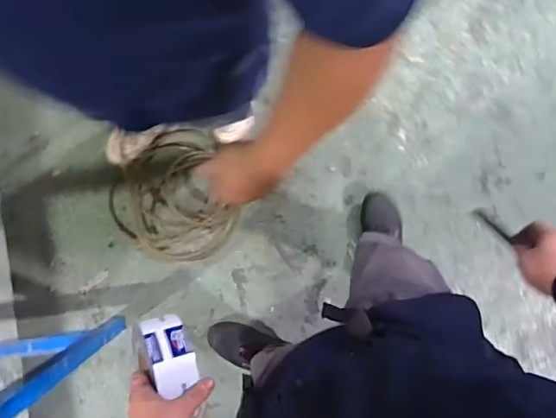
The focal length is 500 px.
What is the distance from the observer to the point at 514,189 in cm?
166.9

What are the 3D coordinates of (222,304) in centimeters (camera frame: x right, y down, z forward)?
(-16.7, 28.6, 151.1)

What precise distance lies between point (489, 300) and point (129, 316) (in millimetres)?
1118

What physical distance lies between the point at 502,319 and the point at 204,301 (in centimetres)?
93.7

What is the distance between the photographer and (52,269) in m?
1.488

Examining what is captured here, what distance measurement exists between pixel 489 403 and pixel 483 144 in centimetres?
144.6

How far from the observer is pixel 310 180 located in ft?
5.032

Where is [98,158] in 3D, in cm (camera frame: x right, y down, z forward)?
(-53.3, -15.0, 150.1)

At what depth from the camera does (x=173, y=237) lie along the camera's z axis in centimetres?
152.4

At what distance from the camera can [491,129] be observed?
1.593 m

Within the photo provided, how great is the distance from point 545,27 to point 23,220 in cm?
177.2

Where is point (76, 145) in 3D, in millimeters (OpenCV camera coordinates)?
(-596, -188, 1491)

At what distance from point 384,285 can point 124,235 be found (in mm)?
979

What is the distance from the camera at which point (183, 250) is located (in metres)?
1.527

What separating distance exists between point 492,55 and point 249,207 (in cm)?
89.9

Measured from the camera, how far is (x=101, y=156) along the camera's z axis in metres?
1.501

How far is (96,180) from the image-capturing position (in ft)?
4.921

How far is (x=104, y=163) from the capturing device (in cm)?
150.2
